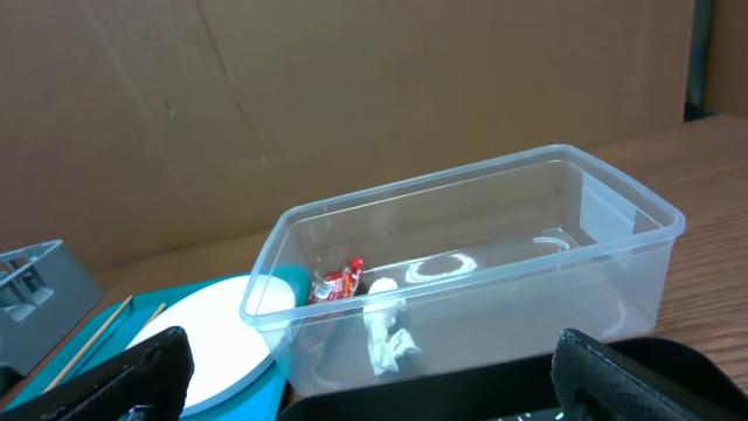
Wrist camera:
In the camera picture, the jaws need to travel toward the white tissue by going down.
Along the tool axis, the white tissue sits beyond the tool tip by 0.15 meters.
